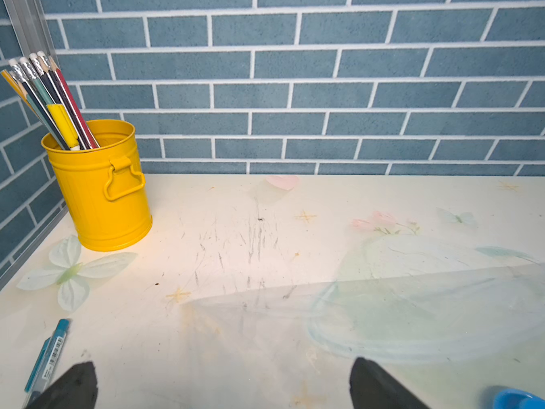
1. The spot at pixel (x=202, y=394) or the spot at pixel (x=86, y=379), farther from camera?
The spot at pixel (x=202, y=394).
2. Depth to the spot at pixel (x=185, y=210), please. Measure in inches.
About 15.1 inches.
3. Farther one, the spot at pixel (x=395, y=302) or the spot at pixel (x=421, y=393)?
The spot at pixel (x=395, y=302).
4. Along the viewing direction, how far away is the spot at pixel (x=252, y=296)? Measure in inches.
About 11.0 inches.
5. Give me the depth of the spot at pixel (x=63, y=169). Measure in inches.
About 9.8 inches.
